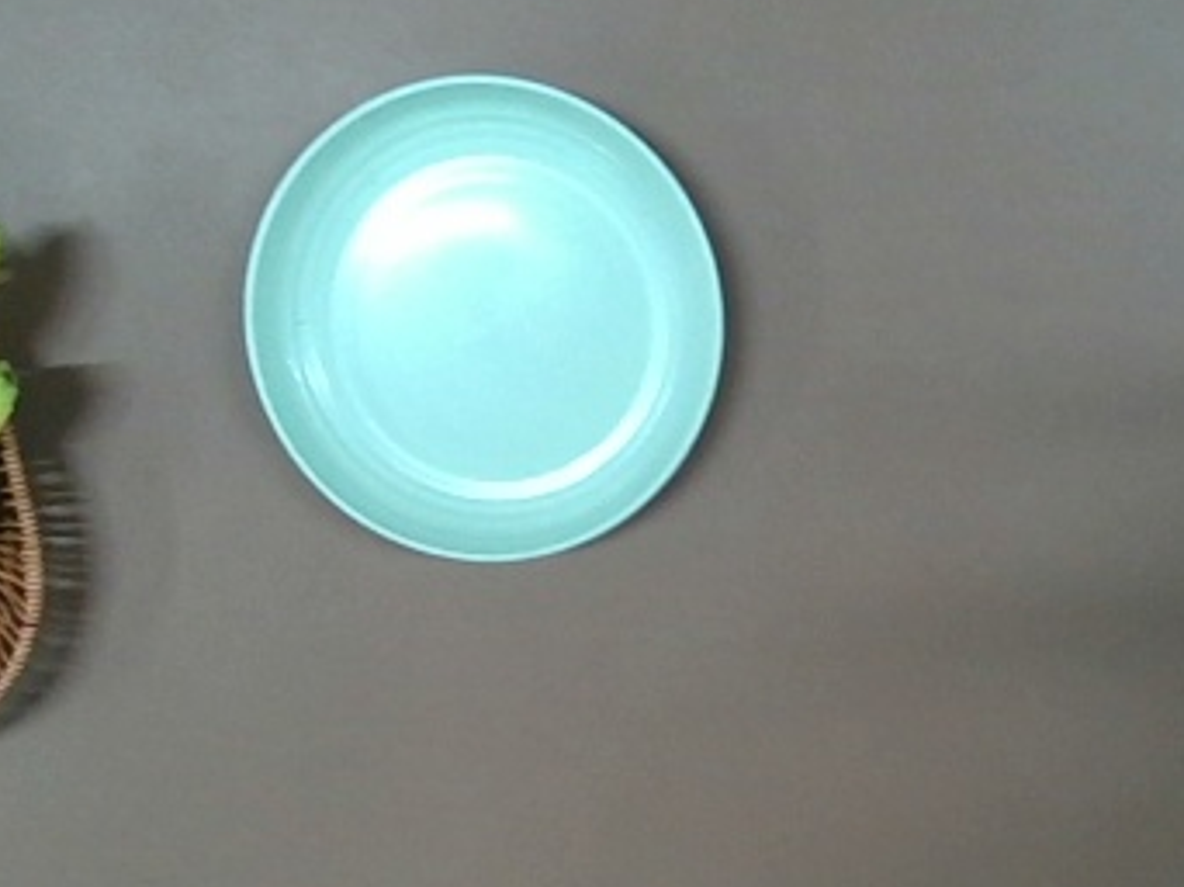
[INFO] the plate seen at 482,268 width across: 19.8 cm
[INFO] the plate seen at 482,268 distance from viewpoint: 56.6 cm
